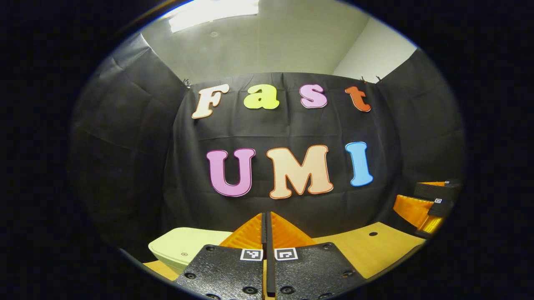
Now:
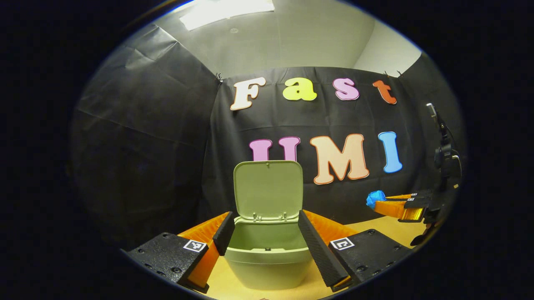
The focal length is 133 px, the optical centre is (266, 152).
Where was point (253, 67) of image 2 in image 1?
[224, 73]
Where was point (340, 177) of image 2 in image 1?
[299, 192]
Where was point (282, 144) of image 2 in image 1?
[237, 156]
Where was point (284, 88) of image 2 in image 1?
[246, 96]
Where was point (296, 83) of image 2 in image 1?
[259, 90]
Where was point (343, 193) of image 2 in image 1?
[304, 207]
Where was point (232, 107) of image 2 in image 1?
[193, 115]
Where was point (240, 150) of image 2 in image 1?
[198, 160]
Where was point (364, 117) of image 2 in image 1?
[331, 127]
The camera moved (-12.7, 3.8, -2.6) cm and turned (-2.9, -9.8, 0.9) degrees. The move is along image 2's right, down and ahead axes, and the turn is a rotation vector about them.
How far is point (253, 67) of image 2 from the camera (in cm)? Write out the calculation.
Same point in image 1: (224, 73)
Lens distortion: too large to triangulate
Estimated depth ≈ 182.1 cm
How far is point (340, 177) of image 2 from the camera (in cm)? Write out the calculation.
Same point in image 1: (299, 192)
Lens distortion: too large to triangulate
Estimated depth ≈ 64.5 cm
